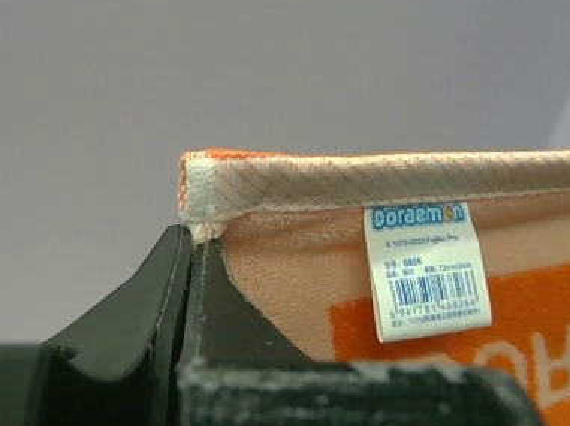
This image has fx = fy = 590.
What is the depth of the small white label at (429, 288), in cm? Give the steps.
Actual span ≈ 3.3 cm
Opposite edges: (420, 204), (435, 334)
Span in pixels = √((435 − 420)² + (334 − 204)²) = 131 px
Depth = focal length × actual span ÷ span in pixels = 590 × 3.3 ÷ 131 = 14.9 cm
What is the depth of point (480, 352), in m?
0.168
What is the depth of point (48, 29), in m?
0.596
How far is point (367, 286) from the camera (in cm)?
15.5
